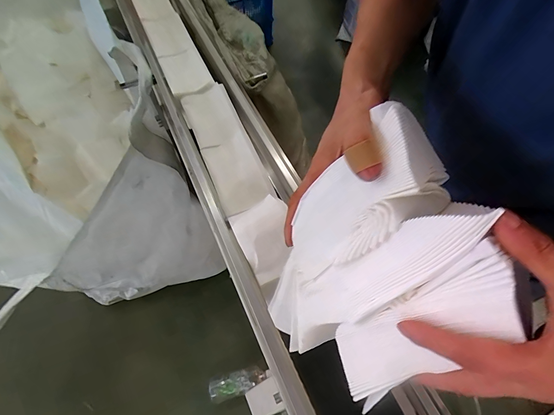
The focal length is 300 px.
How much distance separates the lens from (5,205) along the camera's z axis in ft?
3.334

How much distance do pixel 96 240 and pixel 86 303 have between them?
0.630 metres

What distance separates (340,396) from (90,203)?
0.982 meters

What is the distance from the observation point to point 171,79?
0.694 metres

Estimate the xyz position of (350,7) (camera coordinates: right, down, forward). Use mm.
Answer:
(499, -1358, 2043)

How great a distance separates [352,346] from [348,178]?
0.466 feet

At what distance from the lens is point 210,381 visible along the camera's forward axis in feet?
3.697

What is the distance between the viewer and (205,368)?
1149 mm

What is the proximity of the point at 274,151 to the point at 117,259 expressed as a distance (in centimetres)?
51.3

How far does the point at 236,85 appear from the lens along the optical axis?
599 mm

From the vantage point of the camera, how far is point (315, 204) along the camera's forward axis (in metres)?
0.267

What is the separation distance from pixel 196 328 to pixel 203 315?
5.3 centimetres

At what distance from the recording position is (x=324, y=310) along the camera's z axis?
0.890 ft

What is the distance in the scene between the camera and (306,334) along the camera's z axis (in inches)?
11.34

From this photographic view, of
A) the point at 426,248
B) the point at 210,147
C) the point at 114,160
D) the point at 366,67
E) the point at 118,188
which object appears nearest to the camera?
the point at 426,248

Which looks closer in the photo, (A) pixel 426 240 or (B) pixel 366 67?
(A) pixel 426 240

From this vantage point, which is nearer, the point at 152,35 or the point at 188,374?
the point at 152,35

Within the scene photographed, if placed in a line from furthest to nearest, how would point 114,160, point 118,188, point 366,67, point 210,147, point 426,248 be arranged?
point 114,160 > point 118,188 > point 210,147 > point 366,67 > point 426,248

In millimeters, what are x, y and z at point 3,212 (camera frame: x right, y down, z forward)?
(-925, 16, 1022)

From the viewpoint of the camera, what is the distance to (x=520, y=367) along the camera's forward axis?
6.90 inches

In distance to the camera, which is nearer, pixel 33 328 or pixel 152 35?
pixel 152 35

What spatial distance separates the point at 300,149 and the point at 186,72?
0.550m

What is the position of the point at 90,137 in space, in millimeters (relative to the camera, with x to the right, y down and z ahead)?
(-662, -249, 1069)
